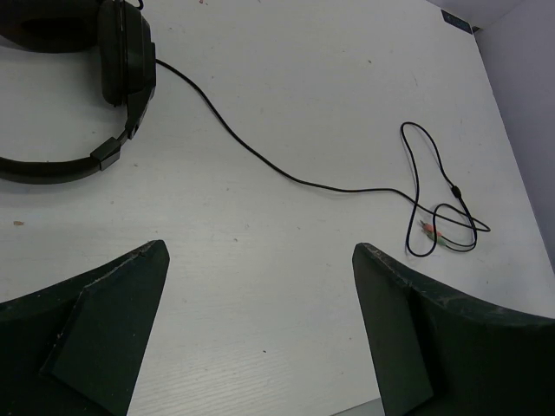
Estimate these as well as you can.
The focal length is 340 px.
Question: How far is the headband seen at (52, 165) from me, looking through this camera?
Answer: 267 millimetres.

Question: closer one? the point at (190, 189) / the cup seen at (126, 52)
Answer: The cup seen at (126, 52).

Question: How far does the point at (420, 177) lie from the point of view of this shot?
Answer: 536 millimetres.

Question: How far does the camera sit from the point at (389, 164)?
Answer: 508 millimetres.

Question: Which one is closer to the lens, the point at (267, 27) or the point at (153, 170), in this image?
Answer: The point at (153, 170).

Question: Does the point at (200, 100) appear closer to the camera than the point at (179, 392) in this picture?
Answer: No.

